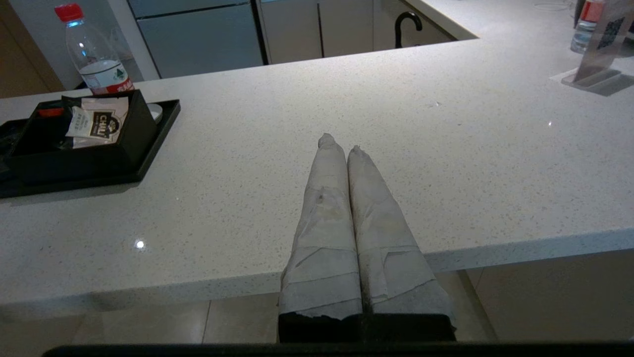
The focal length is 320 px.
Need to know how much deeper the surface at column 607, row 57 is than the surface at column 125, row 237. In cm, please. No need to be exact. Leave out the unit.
18

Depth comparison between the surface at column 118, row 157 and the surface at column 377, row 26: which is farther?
surface at column 377, row 26

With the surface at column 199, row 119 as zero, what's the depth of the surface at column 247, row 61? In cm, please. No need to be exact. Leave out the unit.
129

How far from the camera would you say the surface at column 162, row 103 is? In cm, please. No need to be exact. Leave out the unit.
64

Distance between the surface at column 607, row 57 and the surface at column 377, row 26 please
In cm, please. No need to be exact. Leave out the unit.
147

